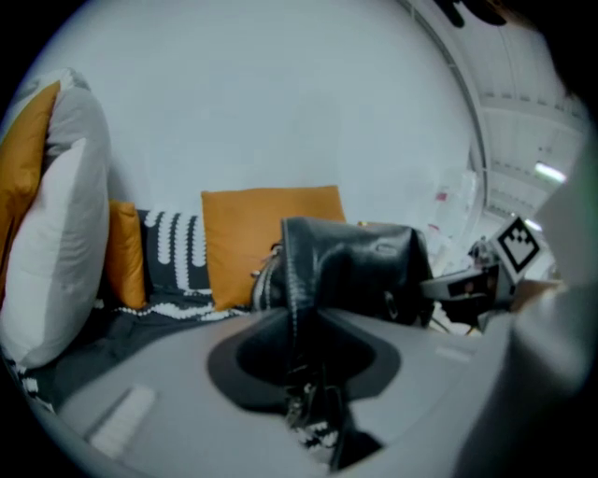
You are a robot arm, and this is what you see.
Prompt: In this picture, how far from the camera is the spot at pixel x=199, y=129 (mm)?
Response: 329 mm

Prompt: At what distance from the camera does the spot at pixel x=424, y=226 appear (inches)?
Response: 31 in

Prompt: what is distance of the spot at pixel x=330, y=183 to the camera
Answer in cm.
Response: 57 cm

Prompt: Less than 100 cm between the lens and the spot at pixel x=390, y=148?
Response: yes

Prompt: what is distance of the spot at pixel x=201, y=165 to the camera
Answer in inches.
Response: 15 in

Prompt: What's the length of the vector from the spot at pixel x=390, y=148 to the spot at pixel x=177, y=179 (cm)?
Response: 97 cm

